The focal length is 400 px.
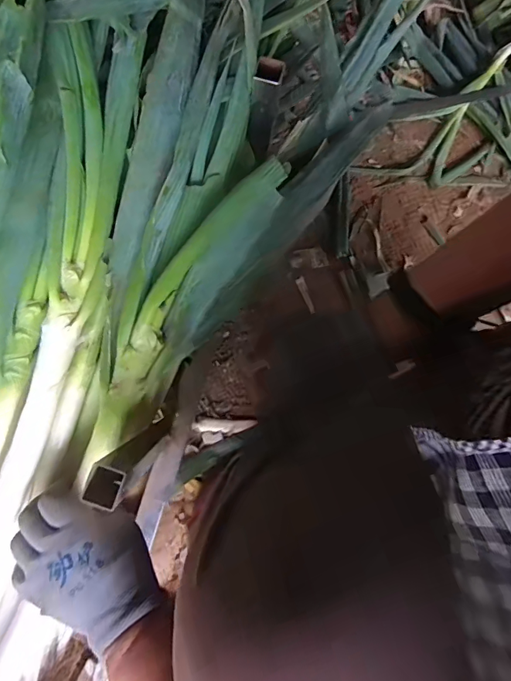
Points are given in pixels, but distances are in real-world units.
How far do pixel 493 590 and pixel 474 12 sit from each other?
113.5 centimetres

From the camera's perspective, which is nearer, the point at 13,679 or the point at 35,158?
the point at 35,158

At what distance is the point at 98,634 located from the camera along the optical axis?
14.97 inches

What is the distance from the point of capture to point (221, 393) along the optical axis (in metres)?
0.759

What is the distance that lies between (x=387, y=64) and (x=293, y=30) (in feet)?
1.853

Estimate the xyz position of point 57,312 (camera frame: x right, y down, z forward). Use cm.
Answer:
(-18.2, -3.3, 36.1)

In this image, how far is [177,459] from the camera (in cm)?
55.5

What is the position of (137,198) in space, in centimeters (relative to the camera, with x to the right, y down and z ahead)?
(-11.0, -13.6, 34.6)

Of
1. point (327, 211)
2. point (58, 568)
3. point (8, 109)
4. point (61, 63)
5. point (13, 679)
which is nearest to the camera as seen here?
point (8, 109)

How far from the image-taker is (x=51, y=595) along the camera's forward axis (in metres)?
0.374

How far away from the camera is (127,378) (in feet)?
1.220

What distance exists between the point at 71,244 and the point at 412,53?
0.936 meters

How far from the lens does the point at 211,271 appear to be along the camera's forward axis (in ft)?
1.226

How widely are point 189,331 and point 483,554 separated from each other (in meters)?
0.256

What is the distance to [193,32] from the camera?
0.316m

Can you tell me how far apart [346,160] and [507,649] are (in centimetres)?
39.5

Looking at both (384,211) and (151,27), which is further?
(384,211)

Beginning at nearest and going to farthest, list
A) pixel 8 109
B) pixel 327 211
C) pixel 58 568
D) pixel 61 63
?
pixel 8 109 < pixel 61 63 < pixel 58 568 < pixel 327 211

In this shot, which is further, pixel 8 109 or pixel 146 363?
pixel 146 363

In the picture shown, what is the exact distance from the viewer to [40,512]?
15.00 inches

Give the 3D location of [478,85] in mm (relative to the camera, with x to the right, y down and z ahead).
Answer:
(501, -583, 820)

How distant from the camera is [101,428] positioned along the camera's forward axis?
38.6cm

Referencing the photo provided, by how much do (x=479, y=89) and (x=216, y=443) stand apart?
92.1 cm
